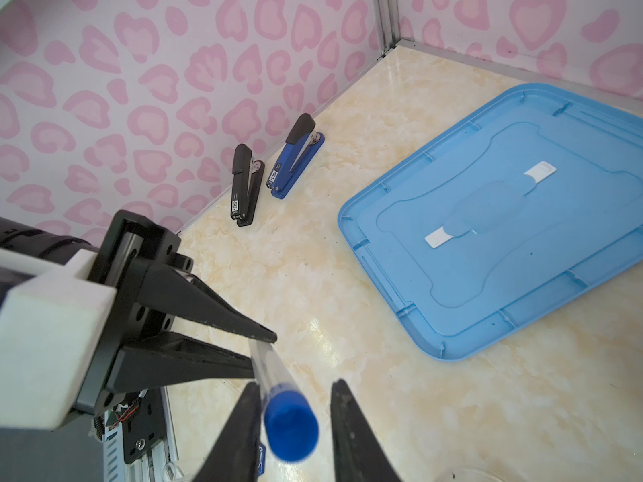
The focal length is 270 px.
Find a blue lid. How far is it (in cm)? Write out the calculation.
Location: (289, 417)
Edges: (266, 432), (316, 419)
Size in pixels = sqrt((316 - 266)^2 + (432 - 419)^2) = 52 px
Physical size: about 1.5 cm
Distance from the camera = focal length * physical size / size in pixels = 270 * 1.5 / 52 = 7.8 cm
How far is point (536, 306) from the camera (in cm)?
27.3
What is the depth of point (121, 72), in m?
0.461
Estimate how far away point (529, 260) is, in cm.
29.2
